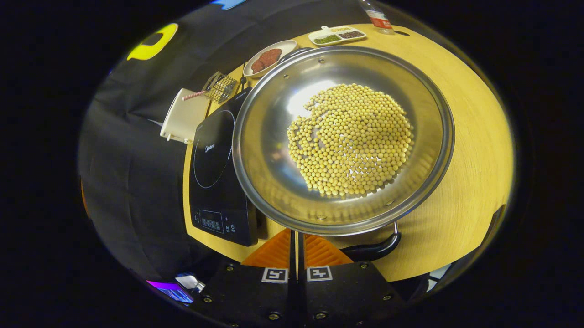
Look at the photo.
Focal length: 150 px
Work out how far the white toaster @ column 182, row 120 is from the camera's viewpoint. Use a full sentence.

The image puts the white toaster @ column 182, row 120 at a depth of 15.0 inches.

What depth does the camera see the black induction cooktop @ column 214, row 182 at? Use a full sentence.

The depth at the black induction cooktop @ column 214, row 182 is 10.4 inches.

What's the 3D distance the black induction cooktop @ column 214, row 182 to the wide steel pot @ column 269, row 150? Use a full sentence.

The real-world distance between the black induction cooktop @ column 214, row 182 and the wide steel pot @ column 269, row 150 is approximately 6.0 inches.

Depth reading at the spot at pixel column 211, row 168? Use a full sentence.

From the viewpoint of this photo, the spot at pixel column 211, row 168 is 11.1 inches away.

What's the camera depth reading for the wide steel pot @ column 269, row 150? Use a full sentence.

Along the camera's viewing axis, the wide steel pot @ column 269, row 150 is 8.0 inches out.

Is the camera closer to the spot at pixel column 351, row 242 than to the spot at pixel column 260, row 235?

Yes.

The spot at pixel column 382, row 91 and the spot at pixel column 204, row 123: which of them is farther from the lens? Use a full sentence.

As for the spot at pixel column 382, row 91 and the spot at pixel column 204, row 123, the farther away is the spot at pixel column 204, row 123.

